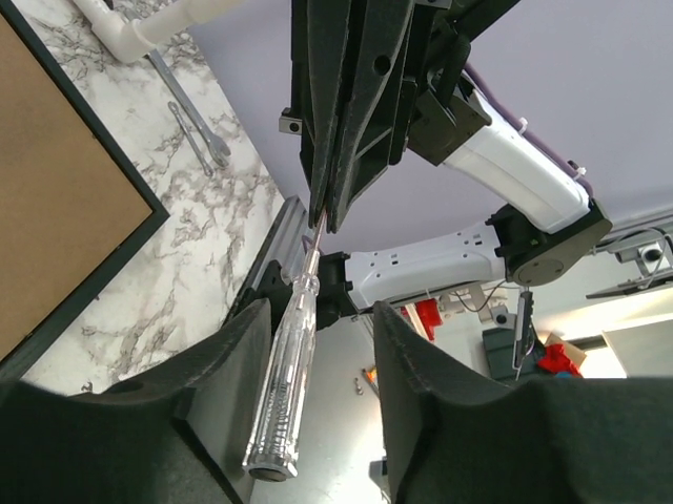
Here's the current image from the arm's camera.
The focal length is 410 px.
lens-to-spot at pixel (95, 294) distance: 0.349 metres.
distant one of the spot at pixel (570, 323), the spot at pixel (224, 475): The spot at pixel (570, 323).
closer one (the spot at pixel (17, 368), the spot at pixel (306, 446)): The spot at pixel (17, 368).
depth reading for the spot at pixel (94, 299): 0.360 metres.
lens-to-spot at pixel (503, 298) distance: 0.962 metres.
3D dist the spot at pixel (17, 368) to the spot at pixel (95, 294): 0.083 metres.
